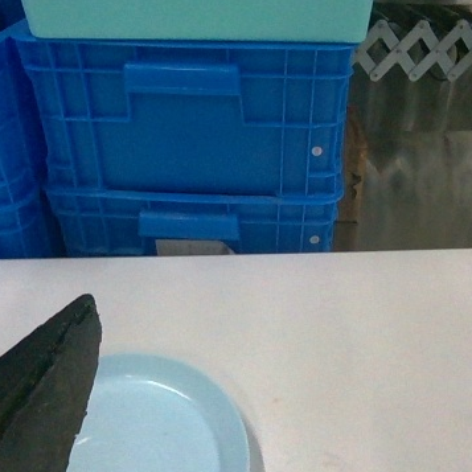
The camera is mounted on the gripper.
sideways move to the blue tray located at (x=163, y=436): 85 mm left
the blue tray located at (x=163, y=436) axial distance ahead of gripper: 154 mm
